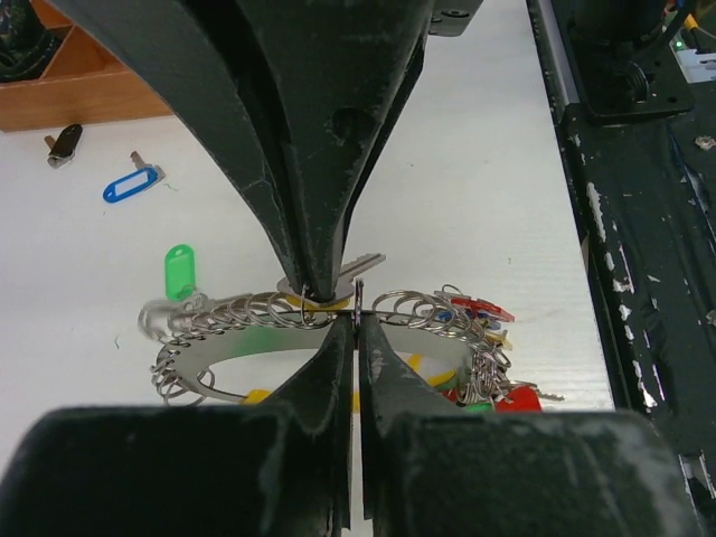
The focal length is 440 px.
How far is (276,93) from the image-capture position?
71 mm

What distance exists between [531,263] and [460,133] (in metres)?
0.12

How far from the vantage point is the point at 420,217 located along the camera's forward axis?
304mm

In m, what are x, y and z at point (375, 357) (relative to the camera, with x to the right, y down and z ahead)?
(0.002, 0.021, 0.103)

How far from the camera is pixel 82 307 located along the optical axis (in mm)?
314

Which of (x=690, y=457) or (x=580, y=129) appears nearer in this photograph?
(x=690, y=457)

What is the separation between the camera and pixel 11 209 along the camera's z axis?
38.0 centimetres

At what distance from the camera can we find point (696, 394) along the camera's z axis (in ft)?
0.72

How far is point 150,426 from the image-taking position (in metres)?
0.03

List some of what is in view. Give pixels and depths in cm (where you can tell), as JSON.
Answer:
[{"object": "thin silver wire keyring", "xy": [241, 310]}, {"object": "green-tagged key", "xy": [179, 272], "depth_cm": 31.1}, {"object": "blue-tagged key", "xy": [132, 185], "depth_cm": 36.7}, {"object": "wooden compartment tray", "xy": [95, 110], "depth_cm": 40.7}, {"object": "white table", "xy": [492, 168], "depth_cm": 31.5}]

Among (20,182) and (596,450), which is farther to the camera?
(20,182)

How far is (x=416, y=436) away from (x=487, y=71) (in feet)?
1.29

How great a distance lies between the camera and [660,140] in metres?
0.30

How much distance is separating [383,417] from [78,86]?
0.45 meters

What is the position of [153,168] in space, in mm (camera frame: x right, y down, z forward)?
(-179, -84, 369)

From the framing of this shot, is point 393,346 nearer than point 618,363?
Yes

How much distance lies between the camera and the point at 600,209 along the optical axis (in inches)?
11.08
